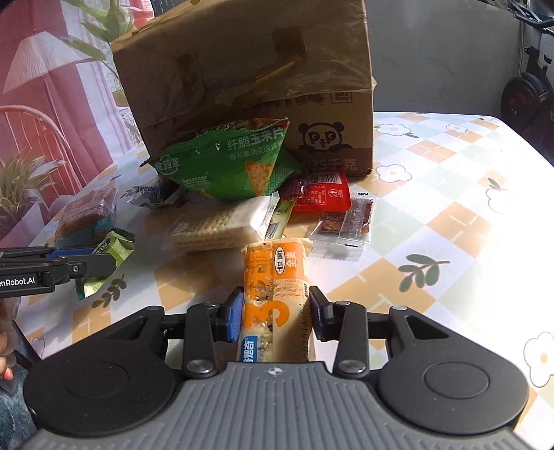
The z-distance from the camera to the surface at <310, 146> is 0.262 meters.
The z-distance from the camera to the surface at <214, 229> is 0.207 meters.
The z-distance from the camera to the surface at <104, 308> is 0.197 meters.
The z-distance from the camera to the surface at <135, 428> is 0.033 meters.
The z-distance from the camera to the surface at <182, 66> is 0.224 meters.
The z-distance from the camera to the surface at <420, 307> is 0.145 meters.
